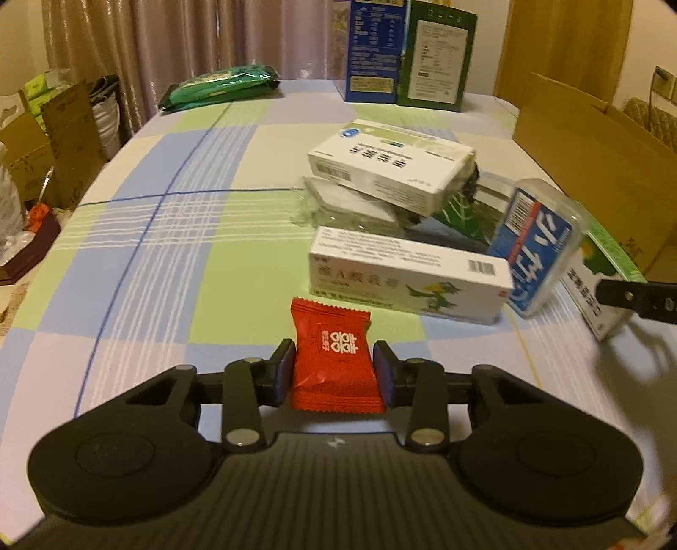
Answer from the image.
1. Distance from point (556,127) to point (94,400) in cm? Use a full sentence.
From point (94,400) to point (556,127) it is 56.7 cm.
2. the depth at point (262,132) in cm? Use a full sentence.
The picture puts point (262,132) at a depth of 39.2 cm.
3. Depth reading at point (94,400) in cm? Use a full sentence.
The range from the camera to point (94,400) is 14.0 cm.
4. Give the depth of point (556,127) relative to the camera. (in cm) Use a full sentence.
From the viewpoint of this photo, point (556,127) is 32.7 cm away.
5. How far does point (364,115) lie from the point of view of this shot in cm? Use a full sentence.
Point (364,115) has a depth from the camera of 45.0 cm.
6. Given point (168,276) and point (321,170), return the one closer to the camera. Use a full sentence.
Of the two, point (168,276) and point (321,170), the one nearest the camera is point (168,276).
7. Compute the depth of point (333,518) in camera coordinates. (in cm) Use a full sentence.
Point (333,518) lies at roughly 4.0 cm from the camera.
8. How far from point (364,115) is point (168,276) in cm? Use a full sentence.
Taking depth into account, point (168,276) and point (364,115) are 38.2 cm apart.
